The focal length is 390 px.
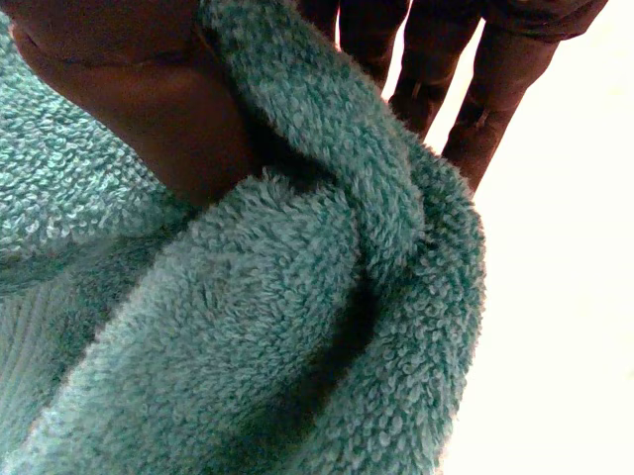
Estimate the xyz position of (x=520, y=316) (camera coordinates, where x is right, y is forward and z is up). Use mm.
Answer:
(298, 558, -118)

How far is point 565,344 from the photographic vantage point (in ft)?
1.734

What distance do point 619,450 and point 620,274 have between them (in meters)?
0.228

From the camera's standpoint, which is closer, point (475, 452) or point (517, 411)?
point (475, 452)

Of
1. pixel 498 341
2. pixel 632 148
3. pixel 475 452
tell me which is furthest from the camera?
pixel 498 341

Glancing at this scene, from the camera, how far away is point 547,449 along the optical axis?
44.6cm

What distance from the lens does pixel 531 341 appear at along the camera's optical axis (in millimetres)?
552

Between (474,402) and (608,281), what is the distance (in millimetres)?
237

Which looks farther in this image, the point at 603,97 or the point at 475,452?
the point at 603,97

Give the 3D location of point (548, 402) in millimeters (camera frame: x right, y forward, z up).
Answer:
(329, 542, -236)

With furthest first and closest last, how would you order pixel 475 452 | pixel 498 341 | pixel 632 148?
pixel 498 341, pixel 632 148, pixel 475 452

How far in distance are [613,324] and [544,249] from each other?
122 mm

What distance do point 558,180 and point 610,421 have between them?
322 millimetres

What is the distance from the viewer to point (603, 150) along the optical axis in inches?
19.48

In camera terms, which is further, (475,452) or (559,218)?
(559,218)

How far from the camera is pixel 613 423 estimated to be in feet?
1.644

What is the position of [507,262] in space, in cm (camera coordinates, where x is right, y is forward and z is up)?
(28.3, 56.6, -4.1)

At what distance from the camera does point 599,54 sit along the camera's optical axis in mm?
493

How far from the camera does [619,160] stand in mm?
486

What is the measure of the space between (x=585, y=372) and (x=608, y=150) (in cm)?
29.2

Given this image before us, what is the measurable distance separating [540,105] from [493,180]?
4.57 inches

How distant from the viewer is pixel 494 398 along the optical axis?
0.494m

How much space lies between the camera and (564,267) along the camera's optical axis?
0.525 m
